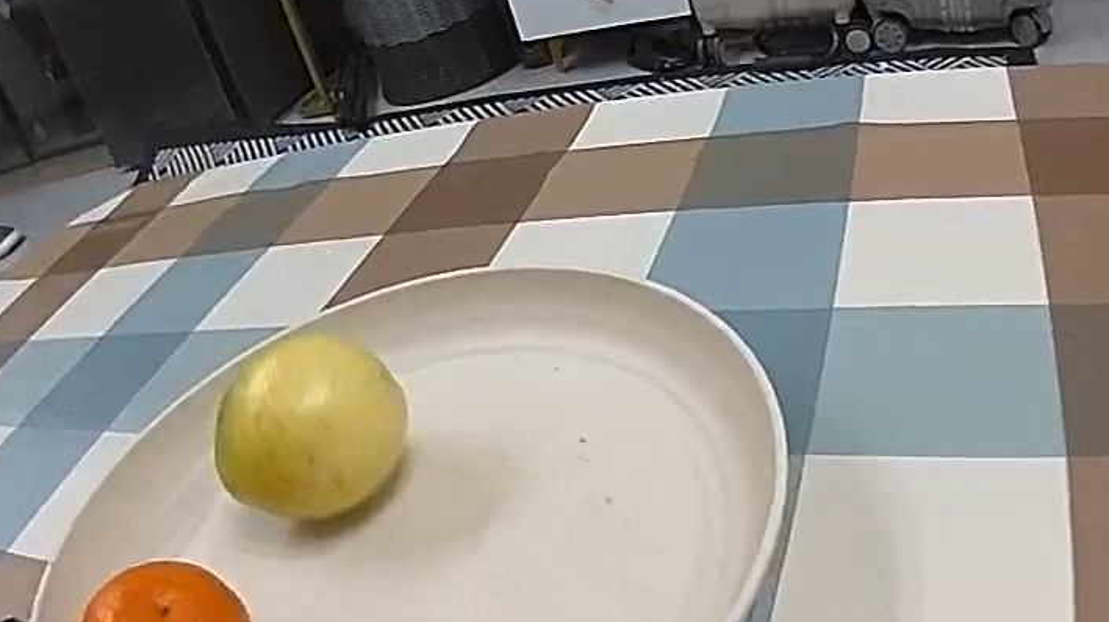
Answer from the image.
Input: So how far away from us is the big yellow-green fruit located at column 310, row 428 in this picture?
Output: Approximately 24 centimeters.
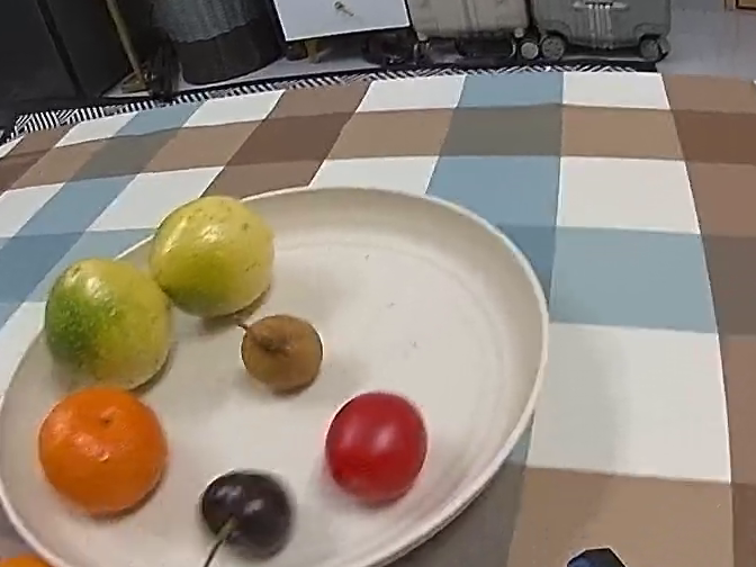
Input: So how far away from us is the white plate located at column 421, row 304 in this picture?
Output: Approximately 26 centimeters.
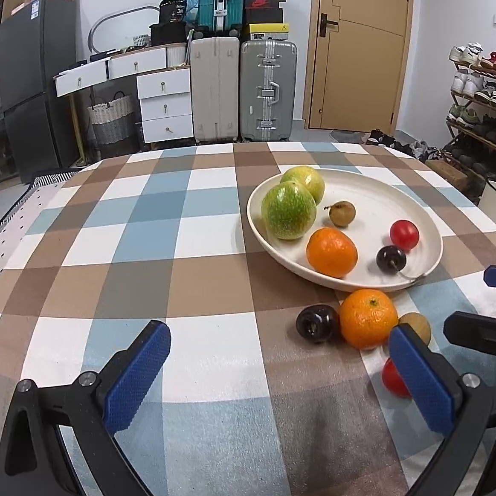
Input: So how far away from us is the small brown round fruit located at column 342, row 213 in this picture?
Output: Approximately 26 centimeters.
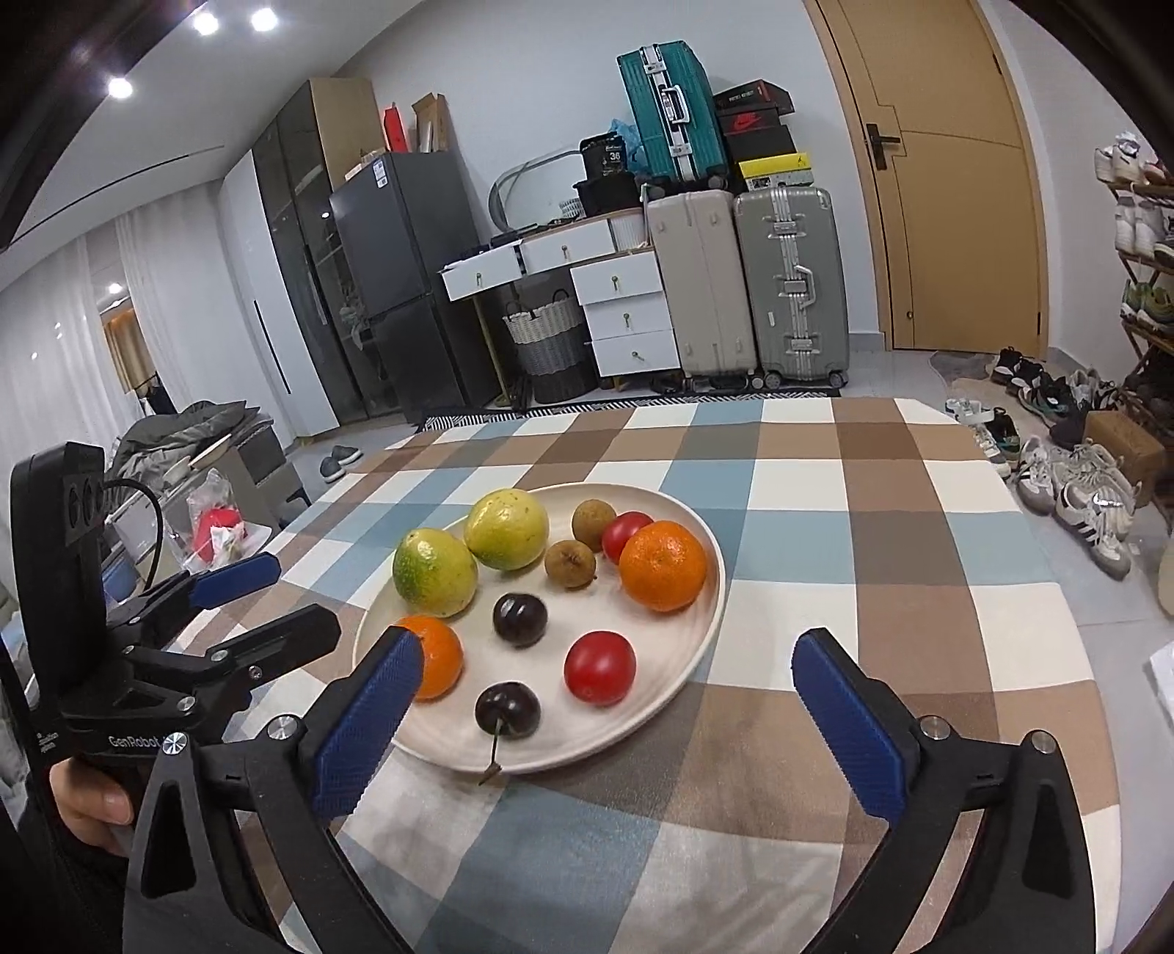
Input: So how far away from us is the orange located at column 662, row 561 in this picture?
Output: Approximately 20 centimeters.
